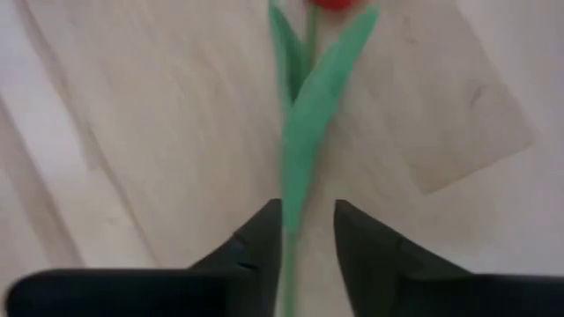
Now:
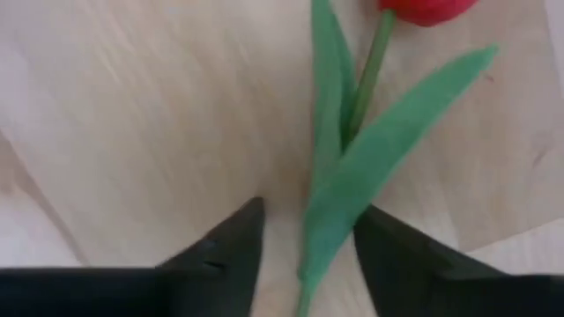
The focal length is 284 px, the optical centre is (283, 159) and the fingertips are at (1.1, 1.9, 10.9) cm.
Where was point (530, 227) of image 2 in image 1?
[480, 167]
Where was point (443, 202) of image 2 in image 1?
[394, 149]
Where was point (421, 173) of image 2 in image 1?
[373, 127]
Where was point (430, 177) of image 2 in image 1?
[380, 130]
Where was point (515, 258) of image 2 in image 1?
[476, 198]
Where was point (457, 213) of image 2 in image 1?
[411, 159]
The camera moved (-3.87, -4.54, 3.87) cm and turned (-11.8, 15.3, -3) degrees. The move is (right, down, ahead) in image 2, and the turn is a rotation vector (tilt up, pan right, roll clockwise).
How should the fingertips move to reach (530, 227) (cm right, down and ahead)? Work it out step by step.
Same point in image 1: (480, 167)
Lens distortion: small
Corrected for the turn = (480, 167) rotated by (11.8, -15.3, 3) degrees = (385, 118)
Shift in x = 385 - 530 = -145 px
Pixels from centre = 385 - 283 = 102 px
Depth = (focal length · move right - pixels from centre · move ahead) / shift = (284 · (-3.87) - 102 · 3.87) / (-145) = (-1099.08 - 394.74) / (-145) = -1493.82 / (-145) = 10.3 cm
Right of the camera = (x - centre x) · depth / focal length = (530 - 283) · 10.3 / 284 = 9.0 cm
Down from the camera = (y - centre y) · depth / focal length = (227 - 159) · 10.3 / 284 = 2.5 cm
From the fingertips = (right, down, depth) - fingertips = (9.0, 2.5, 10.3) - (1.1, 1.9, 10.9) = (7.9, 0.6, -0.6) cm
Between the fingers? no
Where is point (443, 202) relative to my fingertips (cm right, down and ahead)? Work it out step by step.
Same point in image 1: (394, 149)
Lens distortion: small
Corrected for the turn = (394, 149) rotated by (11.8, -15.3, 3) degrees = (316, 95)
Shift in x = 316 - 443 = -127 px
Pixels from centre = 316 - 283 = 33 px
Depth = (focal length · move right - pixels from centre · move ahead) / shift = (284 · (-3.87) - 33 · 3.87) / (-127) = (-1099.08 - 127.71) / (-127) = -1226.79 / (-127) = 9.7 cm
Right of the camera = (x - centre x) · depth / focal length = (443 - 283) · 9.7 / 284 = 5.5 cm
Down from the camera = (y - centre y) · depth / focal length = (202 - 159) · 9.7 / 284 = 1.5 cm
From the fingertips = (right, down, depth) - fingertips = (5.5, 1.5, 9.7) - (1.1, 1.9, 10.9) = (4.4, -0.4, -1.2) cm
Between the fingers? maybe
